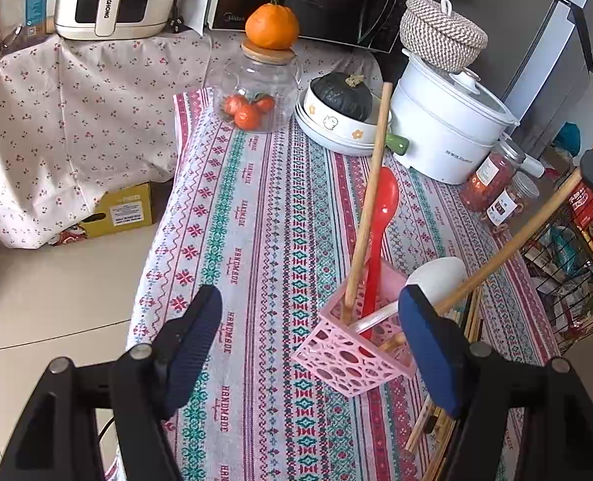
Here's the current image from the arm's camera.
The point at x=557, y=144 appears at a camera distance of 1776 millimeters.
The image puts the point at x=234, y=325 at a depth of 266 millimeters.
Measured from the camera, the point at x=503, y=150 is 410 millimeters away.
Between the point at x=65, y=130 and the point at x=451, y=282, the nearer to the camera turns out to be the point at x=451, y=282.
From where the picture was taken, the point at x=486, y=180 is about 452 millimeters away.
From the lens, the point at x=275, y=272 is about 314 millimeters away.
